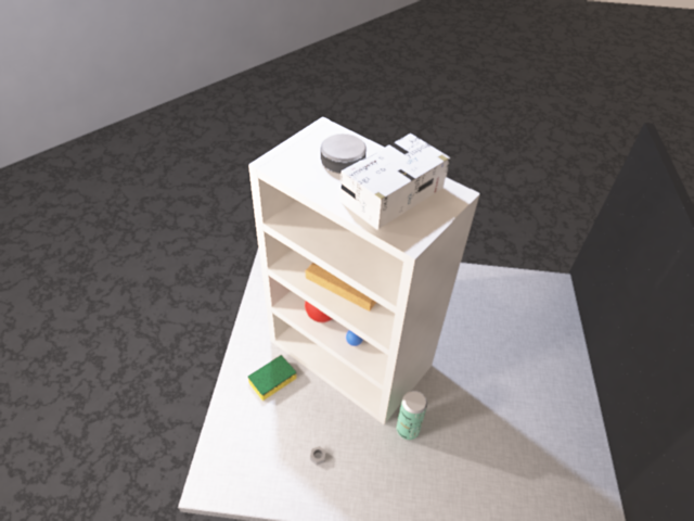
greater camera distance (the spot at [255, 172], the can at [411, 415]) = can at [411, 415]
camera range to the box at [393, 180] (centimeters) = 87.1
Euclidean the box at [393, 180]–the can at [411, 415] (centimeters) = 53.2
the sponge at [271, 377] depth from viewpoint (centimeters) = 129.6
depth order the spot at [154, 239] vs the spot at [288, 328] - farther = spot at [154, 239]
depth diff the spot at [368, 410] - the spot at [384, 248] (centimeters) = 39.1
